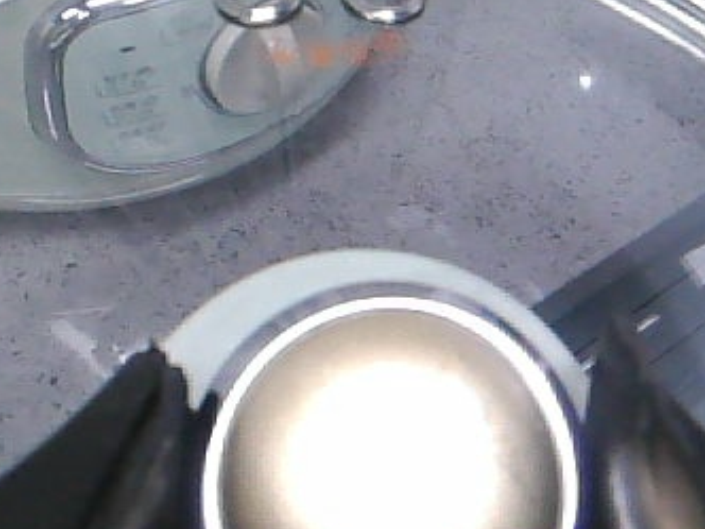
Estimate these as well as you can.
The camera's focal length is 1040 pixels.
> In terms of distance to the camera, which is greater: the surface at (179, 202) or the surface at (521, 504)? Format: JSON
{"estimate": "surface at (179, 202)"}
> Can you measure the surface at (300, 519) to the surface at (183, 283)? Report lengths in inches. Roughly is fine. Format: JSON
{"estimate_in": 10}
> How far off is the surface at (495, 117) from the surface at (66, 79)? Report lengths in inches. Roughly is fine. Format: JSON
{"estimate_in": 7}
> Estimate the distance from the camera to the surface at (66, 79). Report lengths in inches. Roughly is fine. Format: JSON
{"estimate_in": 11}
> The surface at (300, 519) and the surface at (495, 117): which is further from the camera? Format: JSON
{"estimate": "surface at (495, 117)"}
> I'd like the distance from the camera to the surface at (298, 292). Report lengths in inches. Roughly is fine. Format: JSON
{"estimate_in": 5}
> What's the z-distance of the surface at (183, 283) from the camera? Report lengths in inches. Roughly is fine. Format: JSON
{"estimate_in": 14}
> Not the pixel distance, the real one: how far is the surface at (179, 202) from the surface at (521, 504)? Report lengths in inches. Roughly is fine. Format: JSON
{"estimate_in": 11}
